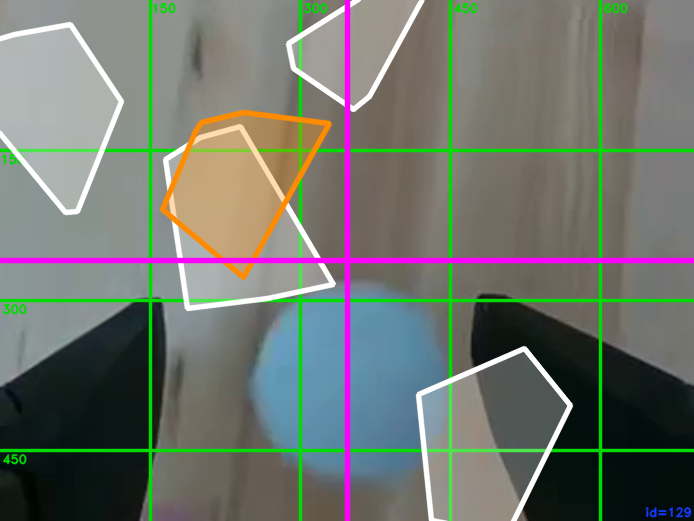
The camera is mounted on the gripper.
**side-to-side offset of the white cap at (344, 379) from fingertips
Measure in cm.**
right by 0.2 cm

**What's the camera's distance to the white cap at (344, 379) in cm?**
around 9.4 cm

